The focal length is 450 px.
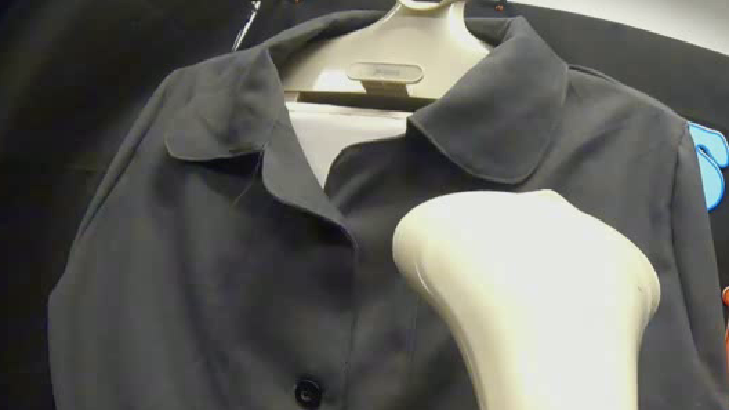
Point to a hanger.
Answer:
(395, 53)

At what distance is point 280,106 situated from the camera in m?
0.285

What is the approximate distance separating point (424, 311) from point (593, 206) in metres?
0.119

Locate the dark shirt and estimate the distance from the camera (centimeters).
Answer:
(229, 329), 25.2 centimeters

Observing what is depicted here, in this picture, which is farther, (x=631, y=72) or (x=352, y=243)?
(x=631, y=72)

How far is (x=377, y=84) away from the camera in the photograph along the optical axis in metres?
0.297

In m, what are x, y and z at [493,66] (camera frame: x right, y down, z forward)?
(0.068, -0.095, 0.252)

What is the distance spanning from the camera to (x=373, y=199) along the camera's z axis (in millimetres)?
258

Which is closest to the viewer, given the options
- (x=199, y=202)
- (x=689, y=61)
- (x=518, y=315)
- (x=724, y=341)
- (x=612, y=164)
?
(x=518, y=315)

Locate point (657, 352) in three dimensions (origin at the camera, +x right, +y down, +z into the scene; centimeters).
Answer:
(15.5, 9.1, 19.4)

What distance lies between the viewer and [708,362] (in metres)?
0.179

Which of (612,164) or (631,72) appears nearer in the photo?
(612,164)

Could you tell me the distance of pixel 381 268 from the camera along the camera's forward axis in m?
0.244

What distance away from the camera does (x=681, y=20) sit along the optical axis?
4.951ft

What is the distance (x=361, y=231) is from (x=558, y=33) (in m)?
1.083

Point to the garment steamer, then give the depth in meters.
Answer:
[547,398], 0.091 meters

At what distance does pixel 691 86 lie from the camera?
0.930 m

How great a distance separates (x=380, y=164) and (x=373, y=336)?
4.24 inches

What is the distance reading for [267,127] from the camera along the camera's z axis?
0.273 meters

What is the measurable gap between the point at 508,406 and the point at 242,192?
0.725 ft
